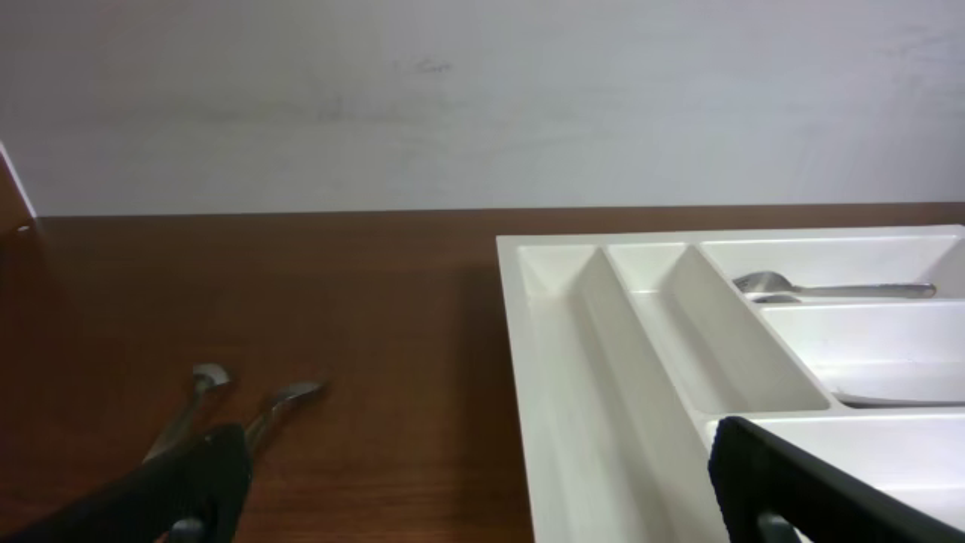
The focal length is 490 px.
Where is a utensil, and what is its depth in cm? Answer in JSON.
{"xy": [213, 376], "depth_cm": 35.3}
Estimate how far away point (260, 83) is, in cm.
54.6
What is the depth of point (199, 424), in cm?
32.0
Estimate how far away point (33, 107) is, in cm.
55.0
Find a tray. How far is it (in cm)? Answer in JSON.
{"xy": [652, 355], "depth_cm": 30.9}
